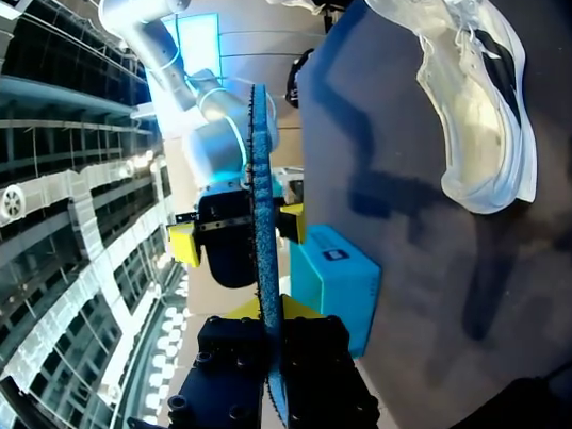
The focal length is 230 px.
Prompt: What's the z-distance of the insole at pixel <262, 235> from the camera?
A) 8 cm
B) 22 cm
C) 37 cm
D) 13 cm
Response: A)

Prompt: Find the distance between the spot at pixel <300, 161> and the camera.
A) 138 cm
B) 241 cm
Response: B)

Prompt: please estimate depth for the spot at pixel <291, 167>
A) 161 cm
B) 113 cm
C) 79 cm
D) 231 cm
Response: D)

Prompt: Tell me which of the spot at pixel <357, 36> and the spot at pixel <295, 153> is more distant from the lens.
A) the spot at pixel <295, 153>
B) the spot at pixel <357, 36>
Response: A)

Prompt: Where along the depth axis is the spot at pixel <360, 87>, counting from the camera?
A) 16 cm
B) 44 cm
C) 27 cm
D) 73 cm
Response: B)

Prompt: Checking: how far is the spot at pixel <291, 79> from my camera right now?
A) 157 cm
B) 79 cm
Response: A)

